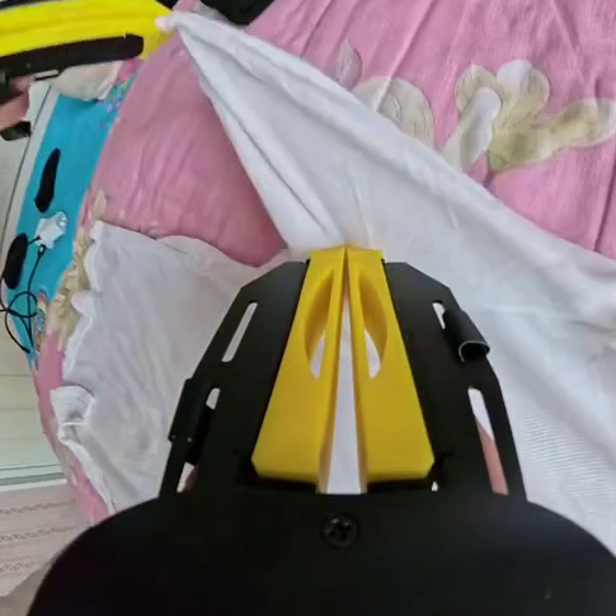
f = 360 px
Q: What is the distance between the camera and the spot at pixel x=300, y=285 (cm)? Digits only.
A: 10.2
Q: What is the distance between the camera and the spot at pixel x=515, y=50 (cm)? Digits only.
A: 13.3
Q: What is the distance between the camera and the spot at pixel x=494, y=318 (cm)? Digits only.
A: 14.5
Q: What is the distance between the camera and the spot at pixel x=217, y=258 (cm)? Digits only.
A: 25.1
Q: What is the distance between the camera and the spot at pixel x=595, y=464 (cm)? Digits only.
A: 12.0
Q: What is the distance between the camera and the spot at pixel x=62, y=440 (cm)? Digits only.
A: 36.1
